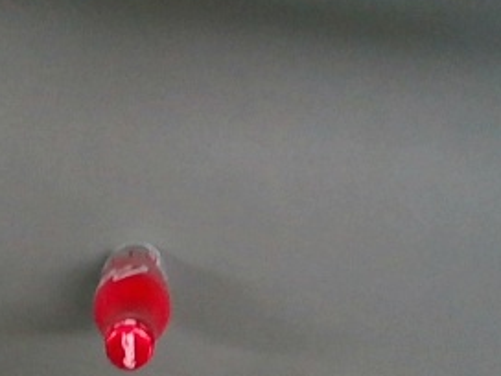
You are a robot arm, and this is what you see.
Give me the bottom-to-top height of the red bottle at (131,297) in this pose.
The red bottle at (131,297) stands 0.183 m high.

